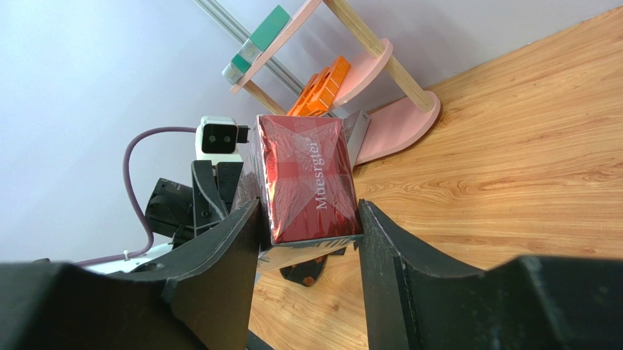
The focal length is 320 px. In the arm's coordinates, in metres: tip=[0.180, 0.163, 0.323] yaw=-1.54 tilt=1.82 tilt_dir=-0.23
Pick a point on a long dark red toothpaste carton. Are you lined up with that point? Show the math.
Long dark red toothpaste carton: pixel (297, 173)
Where the gripper would land if lowered vertically: (306, 209)
Offset right in the picture ≈ 0.015 m (as if seen from straight overhead; perspective puts the point's pixel left of the landing spot)
Offset up in the picture ≈ -0.006 m (as if seen from straight overhead; perspective puts the point's pixel above the landing spot)
Picture right, in the arm's axes = (cos(yaw), sin(yaw)) = (cos(-1.54), sin(-1.54)) = (0.031, -1.000)
Picture up, in the arm's axes = (-sin(yaw), cos(yaw)) = (1.000, 0.031)
Move = offset right · picture right + offset up · picture up = 0.015 · (0.031, -1.000) + (-0.006) · (1.000, 0.031) = (-0.006, -0.015) m
Target = tip + move = (0.180, 0.163) + (-0.006, -0.015) = (0.174, 0.148) m
Length of the move = √((-0.006)² + (-0.015)²) = 0.016 m
Lined up (within 0.02 m)? 0.016 < 0.02, so yes
